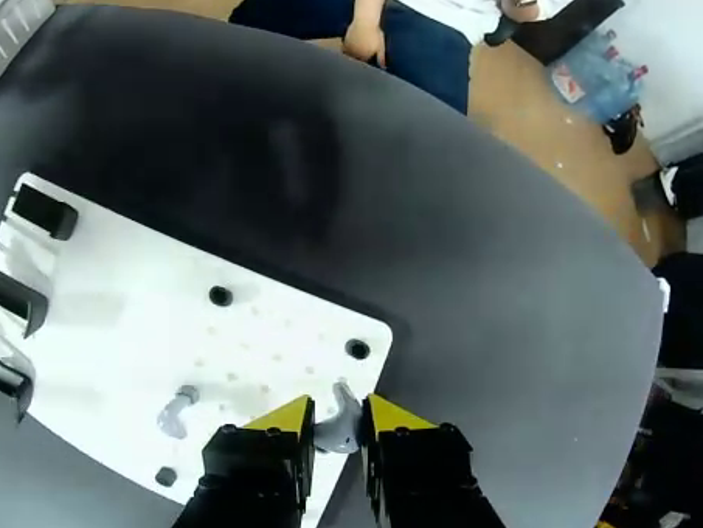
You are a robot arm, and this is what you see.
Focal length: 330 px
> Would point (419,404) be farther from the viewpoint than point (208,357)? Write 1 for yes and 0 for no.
1
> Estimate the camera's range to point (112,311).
about 156 mm
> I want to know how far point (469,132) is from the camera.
about 238 mm
